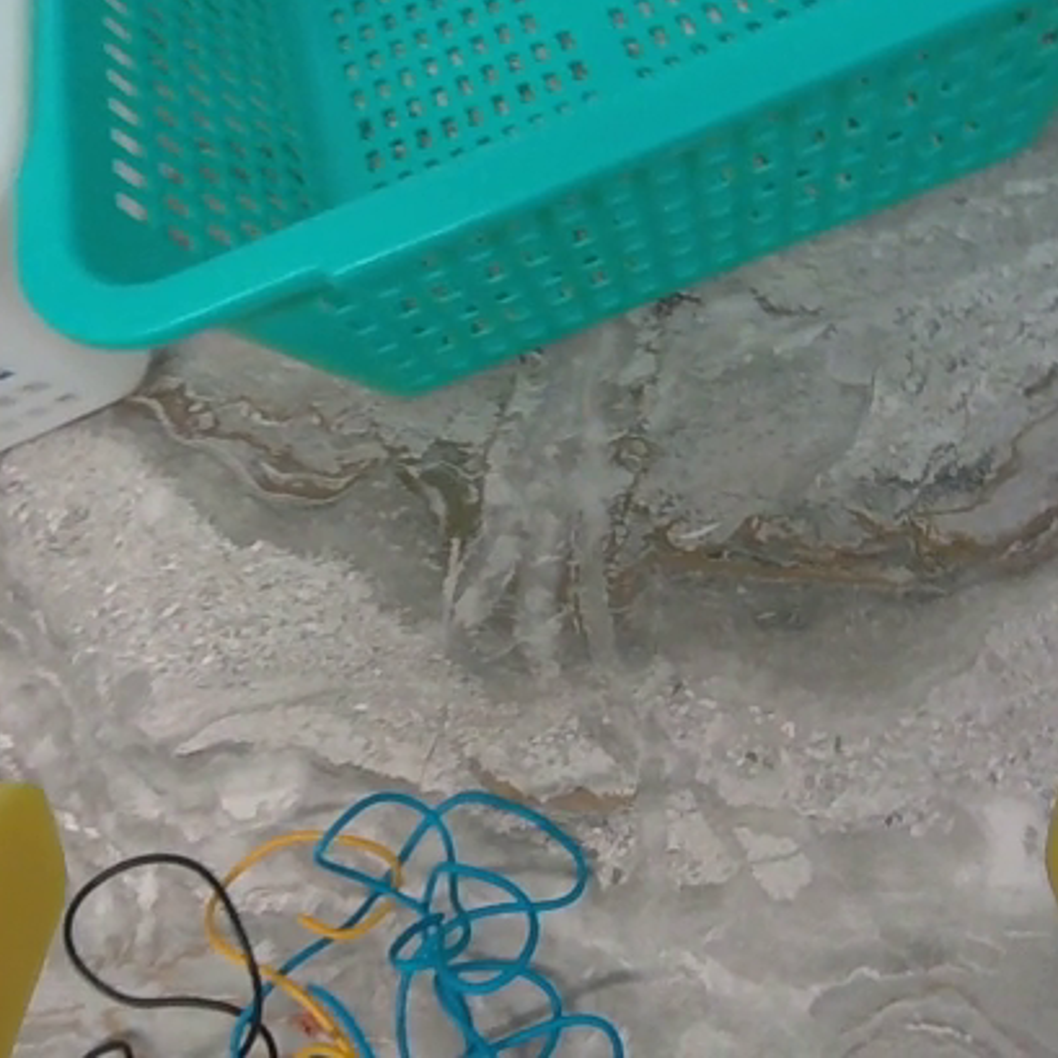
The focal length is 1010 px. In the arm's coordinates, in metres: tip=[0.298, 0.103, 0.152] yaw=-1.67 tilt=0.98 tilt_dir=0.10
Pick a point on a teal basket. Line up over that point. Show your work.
Teal basket: pixel (353, 128)
Spot straight below the gripper: (750, 911)
Error right in the image ≈ -0.101 m
Error up in the image ≈ 0.239 m
Image right, in the arm's axes = (cos(yaw), sin(yaw)) = (cos(-1.67), sin(-1.67)) = (-0.099, -0.995)
Image up, in the arm's axes = (-sin(yaw), cos(yaw)) = (0.995, -0.099)
Move = error right × image right + error up × image up = -0.101 × (-0.099, -0.995) + 0.239 × (0.995, -0.099) = (0.248, 0.077) m
New position = tip + move = (0.298, 0.103) + (0.248, 0.077) = (0.546, 0.180) m
Length of the move = √(0.248² + 0.077²) = 0.260 m
Lined up before moving (within 0.02 m)? 0.260 ≥ 0.02, so no
